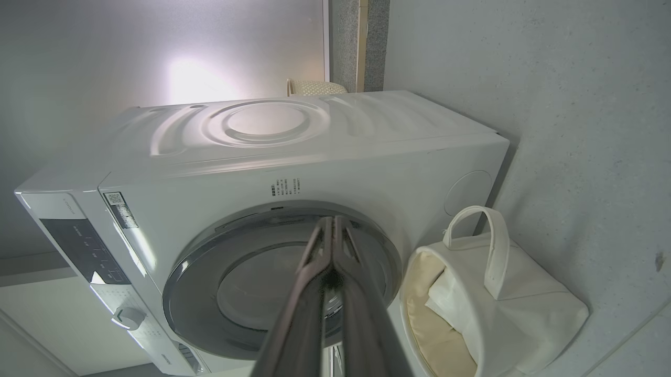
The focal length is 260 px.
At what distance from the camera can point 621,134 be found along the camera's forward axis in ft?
1.073

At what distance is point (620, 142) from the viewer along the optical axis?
32.9cm
